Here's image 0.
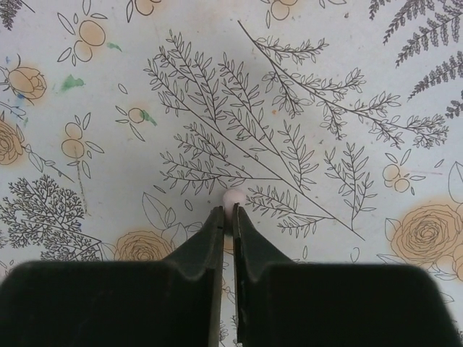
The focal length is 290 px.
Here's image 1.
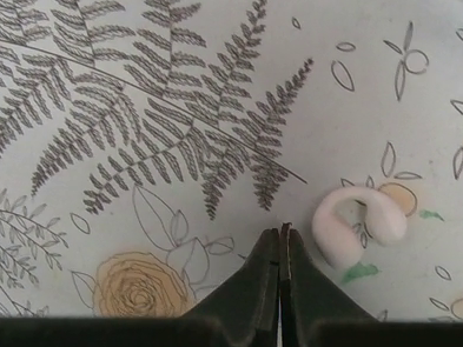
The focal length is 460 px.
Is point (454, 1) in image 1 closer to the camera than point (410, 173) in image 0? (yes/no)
yes
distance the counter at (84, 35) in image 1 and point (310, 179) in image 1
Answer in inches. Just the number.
3.3
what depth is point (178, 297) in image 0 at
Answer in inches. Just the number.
1.7
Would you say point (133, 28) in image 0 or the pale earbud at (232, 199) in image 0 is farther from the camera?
pale earbud at (232, 199) in image 0
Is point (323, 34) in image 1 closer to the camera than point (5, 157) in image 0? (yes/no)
yes
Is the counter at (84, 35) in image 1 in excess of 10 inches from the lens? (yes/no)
no
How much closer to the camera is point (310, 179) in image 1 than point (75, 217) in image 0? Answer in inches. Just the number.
1.1
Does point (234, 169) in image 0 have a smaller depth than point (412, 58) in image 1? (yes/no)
no
